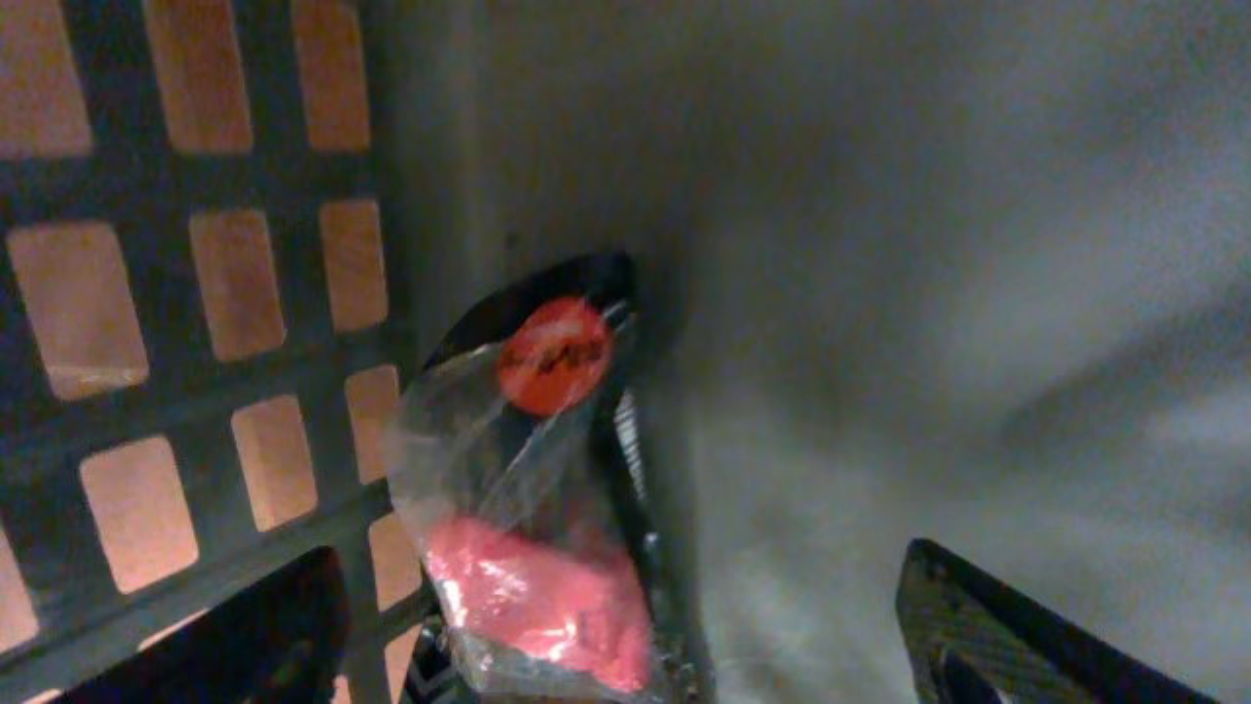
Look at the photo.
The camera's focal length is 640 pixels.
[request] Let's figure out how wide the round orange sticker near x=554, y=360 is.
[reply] Roughly 2.1 cm.
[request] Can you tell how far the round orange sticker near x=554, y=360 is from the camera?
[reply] Roughly 10.8 cm.
